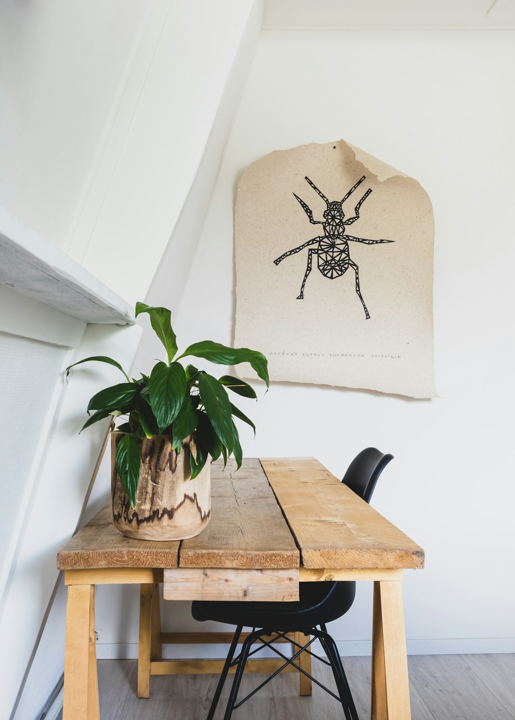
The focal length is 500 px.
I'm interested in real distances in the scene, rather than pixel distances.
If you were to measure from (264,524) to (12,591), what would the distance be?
0.48 meters

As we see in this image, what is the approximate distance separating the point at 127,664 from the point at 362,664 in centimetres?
90

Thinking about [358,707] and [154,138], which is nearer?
[154,138]

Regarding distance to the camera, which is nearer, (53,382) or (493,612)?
(53,382)

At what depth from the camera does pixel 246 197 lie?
6.91 ft

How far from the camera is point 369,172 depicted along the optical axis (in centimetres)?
211

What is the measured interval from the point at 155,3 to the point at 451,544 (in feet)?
6.99

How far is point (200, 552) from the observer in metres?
0.86

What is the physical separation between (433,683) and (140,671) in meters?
1.05

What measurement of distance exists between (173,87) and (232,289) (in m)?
0.92

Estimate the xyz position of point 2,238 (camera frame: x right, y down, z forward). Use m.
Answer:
(-0.26, -0.12, 0.50)

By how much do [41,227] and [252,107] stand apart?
1.51 m

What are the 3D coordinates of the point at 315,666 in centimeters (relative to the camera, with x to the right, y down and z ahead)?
(22, 118, 191)

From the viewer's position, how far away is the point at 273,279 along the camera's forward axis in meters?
2.07

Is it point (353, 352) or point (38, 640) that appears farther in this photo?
point (353, 352)

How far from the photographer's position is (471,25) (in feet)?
7.25

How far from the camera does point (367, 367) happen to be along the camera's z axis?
6.68ft

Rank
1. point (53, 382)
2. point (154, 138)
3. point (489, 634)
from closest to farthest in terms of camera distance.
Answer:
1. point (53, 382)
2. point (154, 138)
3. point (489, 634)

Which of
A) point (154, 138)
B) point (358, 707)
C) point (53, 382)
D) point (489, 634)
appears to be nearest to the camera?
point (53, 382)

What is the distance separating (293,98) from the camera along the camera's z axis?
2.20m

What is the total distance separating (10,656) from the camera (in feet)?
2.93

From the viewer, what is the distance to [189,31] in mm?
1295

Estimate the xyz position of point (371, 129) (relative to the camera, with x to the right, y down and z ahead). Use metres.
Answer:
(0.51, -1.02, 2.20)
